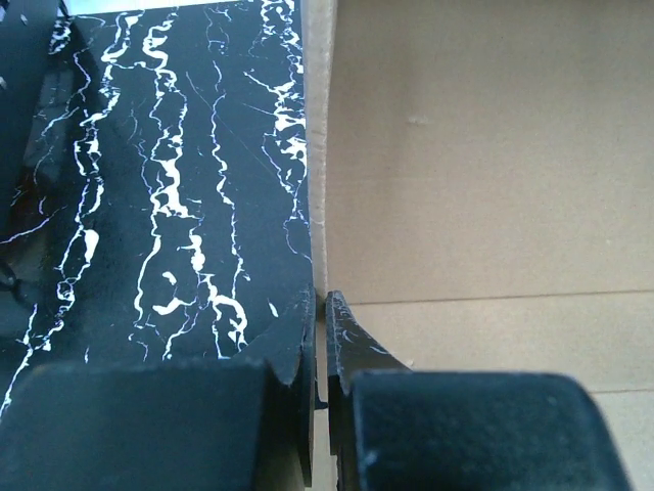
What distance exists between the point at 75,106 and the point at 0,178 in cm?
13.1

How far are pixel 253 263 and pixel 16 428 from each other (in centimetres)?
21.8

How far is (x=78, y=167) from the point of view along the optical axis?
300mm

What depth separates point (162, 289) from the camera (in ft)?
0.78

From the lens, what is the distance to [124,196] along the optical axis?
282 millimetres

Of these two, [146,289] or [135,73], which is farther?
[135,73]

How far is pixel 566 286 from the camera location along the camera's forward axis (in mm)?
202

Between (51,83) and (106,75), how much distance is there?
49 millimetres

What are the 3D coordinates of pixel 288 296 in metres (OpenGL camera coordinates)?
(-0.024, -0.028, -0.236)

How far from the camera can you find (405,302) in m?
0.21

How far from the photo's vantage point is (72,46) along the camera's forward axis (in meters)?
0.40

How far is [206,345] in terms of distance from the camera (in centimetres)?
21.8

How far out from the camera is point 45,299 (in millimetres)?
235

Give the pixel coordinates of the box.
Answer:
(491,153)

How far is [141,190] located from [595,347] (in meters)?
0.30

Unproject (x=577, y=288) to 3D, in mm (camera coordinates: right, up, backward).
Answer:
(128, -20, -202)

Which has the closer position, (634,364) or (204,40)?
(634,364)

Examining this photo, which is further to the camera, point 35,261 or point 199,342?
point 35,261
